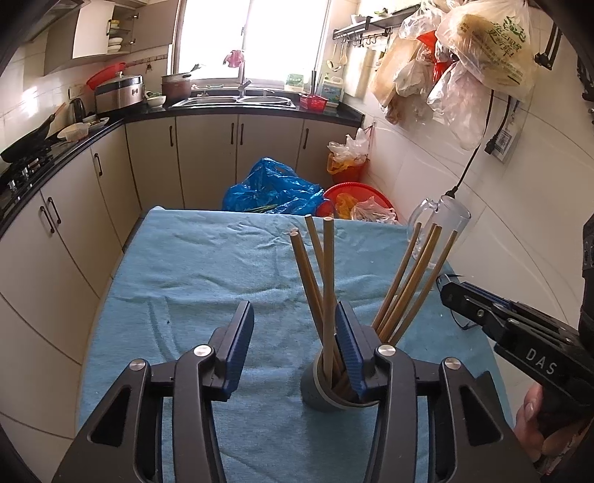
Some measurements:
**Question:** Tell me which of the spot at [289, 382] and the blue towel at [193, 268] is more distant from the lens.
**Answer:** blue towel at [193, 268]

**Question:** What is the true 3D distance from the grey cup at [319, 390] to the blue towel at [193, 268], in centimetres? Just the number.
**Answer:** 27.0

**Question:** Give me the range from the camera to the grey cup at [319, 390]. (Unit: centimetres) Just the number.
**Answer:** 17.8

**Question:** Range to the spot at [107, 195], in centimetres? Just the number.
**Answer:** 91.0

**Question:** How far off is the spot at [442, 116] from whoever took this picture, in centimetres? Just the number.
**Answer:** 44.4

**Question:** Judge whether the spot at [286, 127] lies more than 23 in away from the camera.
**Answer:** Yep.

